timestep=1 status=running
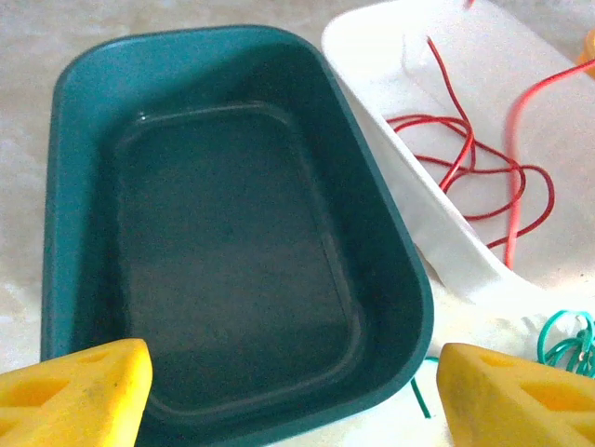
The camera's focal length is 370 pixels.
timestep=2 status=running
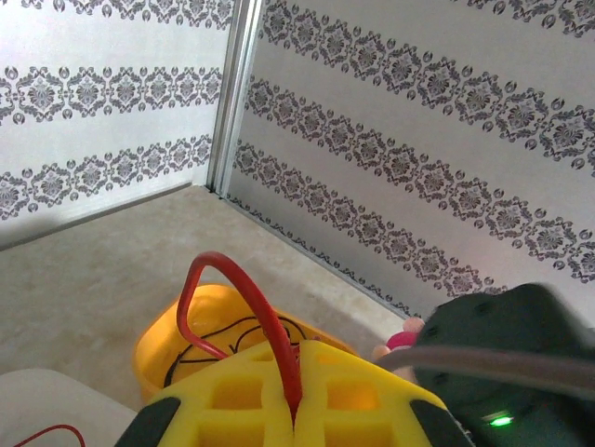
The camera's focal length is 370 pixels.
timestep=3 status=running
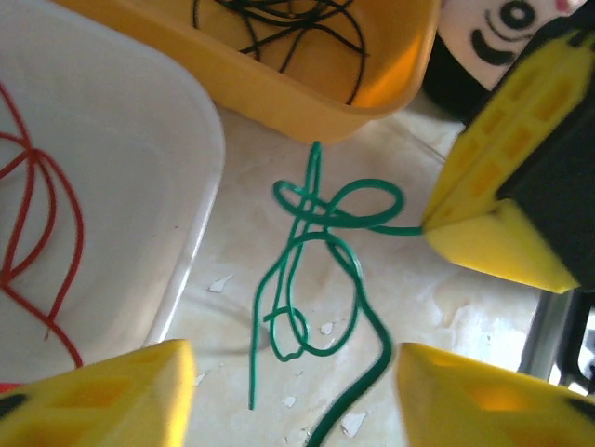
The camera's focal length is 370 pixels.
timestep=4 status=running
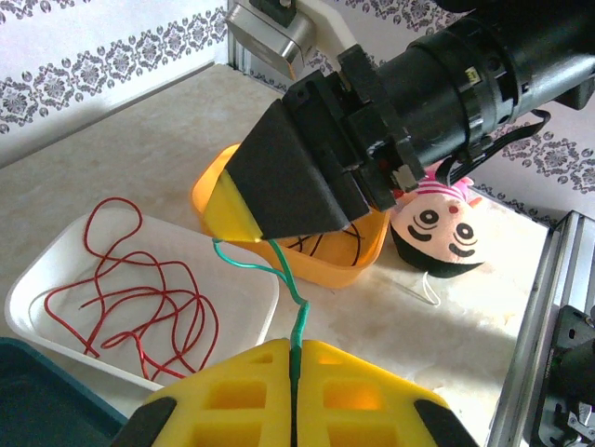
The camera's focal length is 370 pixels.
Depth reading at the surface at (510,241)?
0.552 metres
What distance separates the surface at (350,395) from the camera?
0.073 metres
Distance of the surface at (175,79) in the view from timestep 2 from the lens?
0.613 metres
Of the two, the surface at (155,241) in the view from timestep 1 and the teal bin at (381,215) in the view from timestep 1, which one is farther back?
The surface at (155,241) in the view from timestep 1
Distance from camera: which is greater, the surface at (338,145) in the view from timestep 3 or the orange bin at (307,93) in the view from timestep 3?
The surface at (338,145) in the view from timestep 3
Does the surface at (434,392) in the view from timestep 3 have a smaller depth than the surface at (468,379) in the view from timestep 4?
Yes
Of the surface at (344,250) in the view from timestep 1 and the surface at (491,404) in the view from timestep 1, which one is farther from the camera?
The surface at (344,250) in the view from timestep 1
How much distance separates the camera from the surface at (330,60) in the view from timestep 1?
0.236 metres
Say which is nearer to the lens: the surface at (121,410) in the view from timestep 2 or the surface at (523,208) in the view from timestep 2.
The surface at (121,410) in the view from timestep 2
